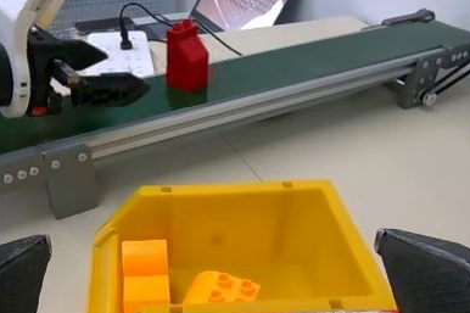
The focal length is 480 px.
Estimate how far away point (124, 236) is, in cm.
35.3
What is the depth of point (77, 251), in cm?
40.2
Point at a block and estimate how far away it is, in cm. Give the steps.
Pixel: (212, 286)
Opposite edges: (190, 287), (258, 285)
Apparent size = √((258 - 190)² + (287 - 285)²) = 68 px
True size ≈ 4.5 cm
Distance = focal length · true size / apparent size = 480 · 4.5 / 68 = 31.8 cm
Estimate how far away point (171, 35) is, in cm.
46.2
